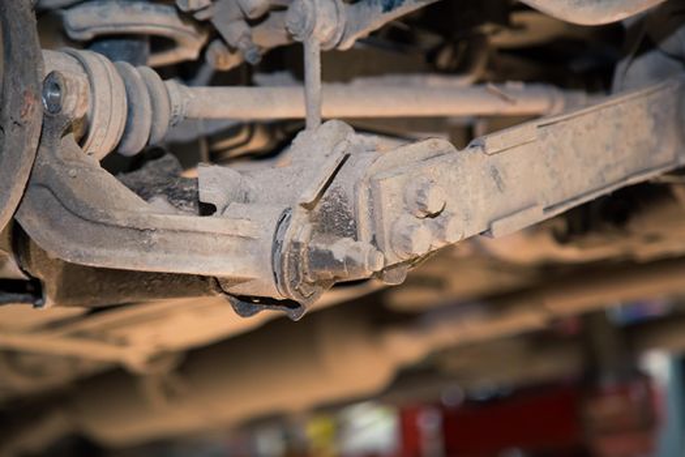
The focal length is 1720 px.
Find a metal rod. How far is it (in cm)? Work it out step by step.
Position in the image: (373, 99)
Edge pixels: (185, 103), (585, 99)
Span in the image = √((585 − 185)² + (103 − 99)²) = 400 px
True span ≈ 34.3 cm
Depth = focal length × true span / span in the image = 1720 × 34.3 / 400 = 147.5 cm
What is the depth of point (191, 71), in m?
1.592
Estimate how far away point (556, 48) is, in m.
1.826
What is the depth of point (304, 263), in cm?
121.1
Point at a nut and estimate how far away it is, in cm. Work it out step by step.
Position in the image: (54, 93)
Edge pixels: (52, 114), (55, 72)
Span in the image = √((55 − 52)² + (114 − 72)²) = 42 px
True span ≈ 2.9 cm
Depth = focal length × true span / span in the image = 1720 × 2.9 / 42 = 118.8 cm
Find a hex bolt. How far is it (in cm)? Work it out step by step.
Position in the image: (411, 238)
Edge pixels: (392, 242), (432, 234)
Span in the image = √((432 − 392)² + (242 − 234)²) = 41 px
True span ≈ 2.9 cm
Depth = focal length × true span / span in the image = 1720 × 2.9 / 41 = 121.7 cm
